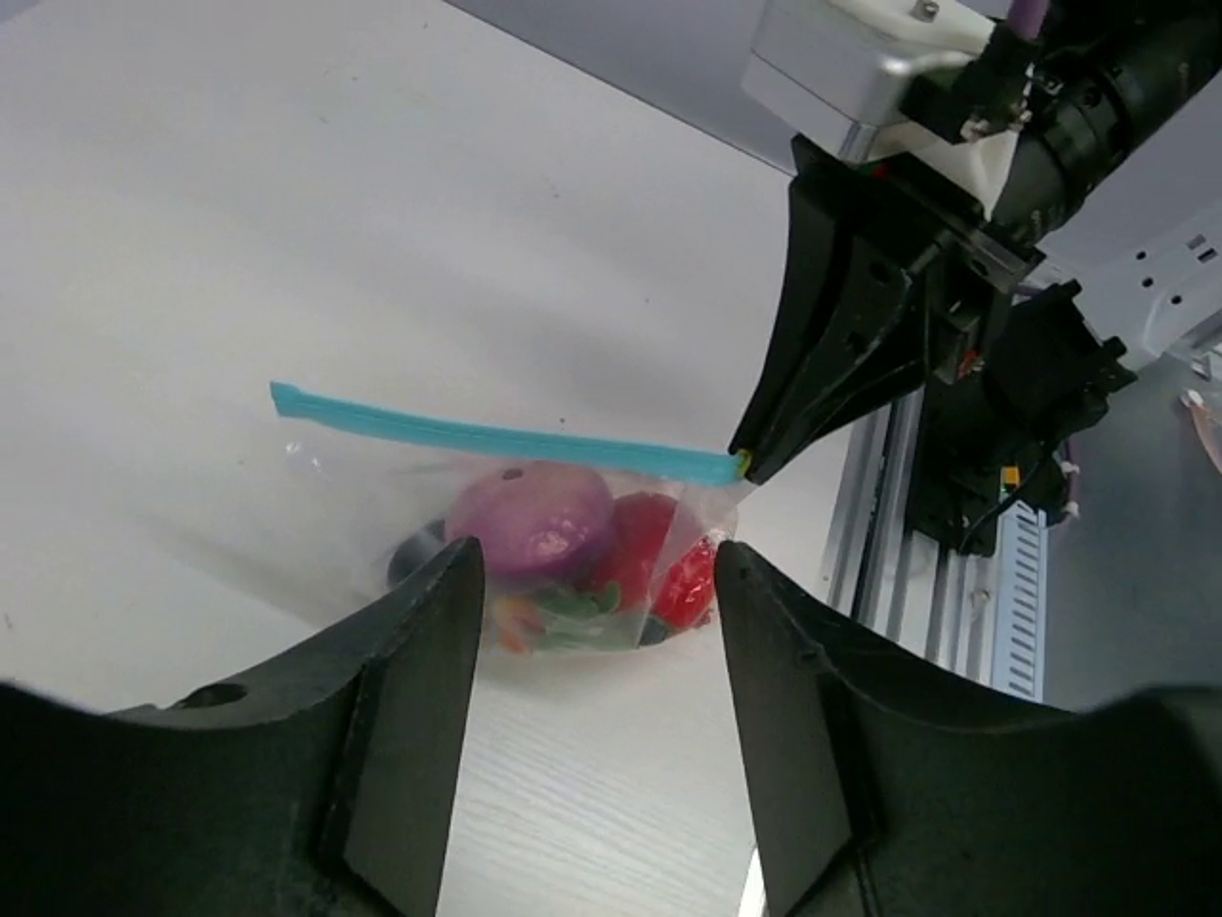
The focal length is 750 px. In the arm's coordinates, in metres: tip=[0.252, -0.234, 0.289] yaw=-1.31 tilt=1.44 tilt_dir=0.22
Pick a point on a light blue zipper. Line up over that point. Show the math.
Light blue zipper: pixel (711, 469)
Going straight down, the gripper lands at: (464, 786)
Error right in the image: about 0.068 m
Error up in the image: about 0.093 m
Image right, in the arm's axes = (cos(yaw), sin(yaw)) = (cos(-1.31), sin(-1.31)) = (0.258, -0.966)
Image up, in the arm's axes = (-sin(yaw), cos(yaw)) = (0.966, 0.258)
Move = error right * image right + error up * image up = 0.068 * (0.258, -0.966) + 0.093 * (0.966, 0.258) = (0.107, -0.042) m
New position = tip + move = (0.252, -0.234) + (0.107, -0.042) = (0.359, -0.276) m
Length of the move = sqrt(0.107^2 + (-0.042)^2) = 0.115 m
Lined up before moving (within 0.02 m)? 0.115 >= 0.02, so no
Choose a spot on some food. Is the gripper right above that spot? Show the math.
Food: pixel (537, 516)
Going straight down, the gripper lands at: (464, 786)
Error right in the image: about 0.010 m
Error up in the image: about 0.096 m
Image right, in the arm's axes = (cos(yaw), sin(yaw)) = (cos(-1.31), sin(-1.31)) = (0.258, -0.966)
Image up, in the arm's axes = (-sin(yaw), cos(yaw)) = (0.966, 0.258)
Move = error right * image right + error up * image up = 0.010 * (0.258, -0.966) + 0.096 * (0.966, 0.258) = (0.095, 0.015) m
New position = tip + move = (0.252, -0.234) + (0.095, 0.015) = (0.347, -0.219) m
Length of the move = sqrt(0.095^2 + 0.015^2) = 0.096 m
Lined up (within 0.02 m)? 0.096 >= 0.02, so no
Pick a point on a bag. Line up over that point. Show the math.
Bag: pixel (600, 533)
Going straight down, the gripper lands at: (464, 786)
Error right in the image: about 0.041 m
Error up in the image: about 0.094 m
Image right, in the arm's axes = (cos(yaw), sin(yaw)) = (cos(-1.31), sin(-1.31)) = (0.258, -0.966)
Image up, in the arm's axes = (-sin(yaw), cos(yaw)) = (0.966, 0.258)
Move = error right * image right + error up * image up = 0.041 * (0.258, -0.966) + 0.094 * (0.966, 0.258) = (0.101, -0.015) m
New position = tip + move = (0.252, -0.234) + (0.101, -0.015) = (0.353, -0.249) m
Length of the move = sqrt(0.101^2 + (-0.015)^2) = 0.102 m
Lined up before moving (within 0.02 m)? 0.102 >= 0.02, so no
